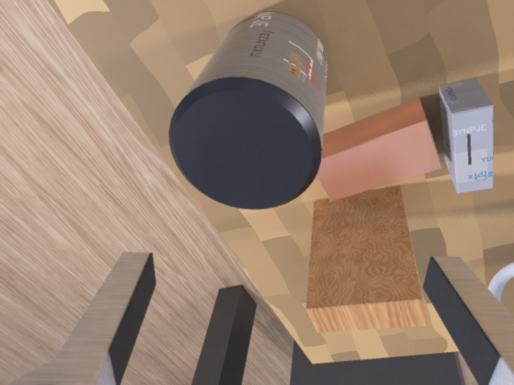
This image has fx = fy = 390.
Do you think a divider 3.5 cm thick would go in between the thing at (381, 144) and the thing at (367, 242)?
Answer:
No
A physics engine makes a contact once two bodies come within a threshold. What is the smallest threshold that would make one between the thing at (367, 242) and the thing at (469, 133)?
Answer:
3.7 cm
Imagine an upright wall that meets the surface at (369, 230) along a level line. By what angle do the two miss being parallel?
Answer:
0°
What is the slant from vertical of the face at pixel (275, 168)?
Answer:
90°
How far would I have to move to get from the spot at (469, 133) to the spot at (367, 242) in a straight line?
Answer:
9.6 cm
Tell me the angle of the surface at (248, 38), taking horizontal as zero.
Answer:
90°
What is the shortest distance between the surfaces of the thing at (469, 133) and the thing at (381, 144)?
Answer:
0.6 cm
